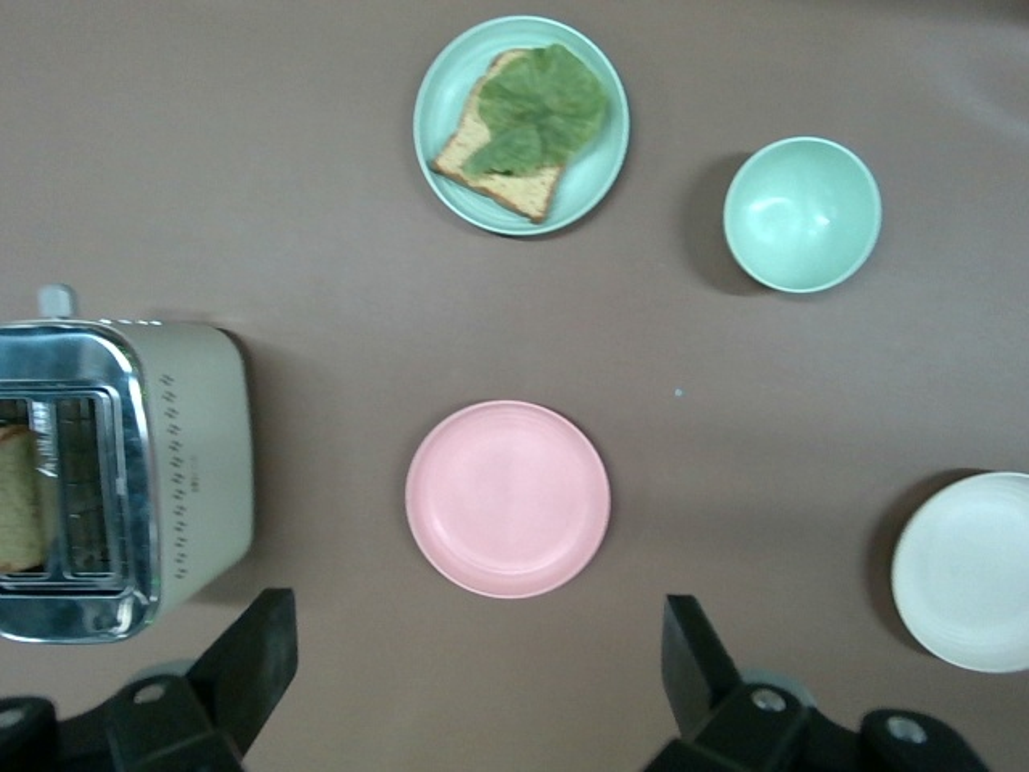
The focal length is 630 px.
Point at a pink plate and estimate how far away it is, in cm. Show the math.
Position in the image: (508, 494)
Edges: (407, 499), (608, 499)
Size in the image = 608 − 407 = 201 px
True size ≈ 20.1 cm
Depth = focal length × true size / size in the image = 630 × 20.1 / 201 = 63.0 cm
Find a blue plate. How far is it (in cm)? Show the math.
Position in the image: (462, 63)
Edges: (414, 126), (627, 126)
Size in the image = 627 − 414 = 213 px
True size ≈ 20.0 cm
Depth = focal length × true size / size in the image = 630 × 20.0 / 213 = 59.2 cm
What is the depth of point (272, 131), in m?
0.606
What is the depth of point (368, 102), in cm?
60.0
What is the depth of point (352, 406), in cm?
63.0
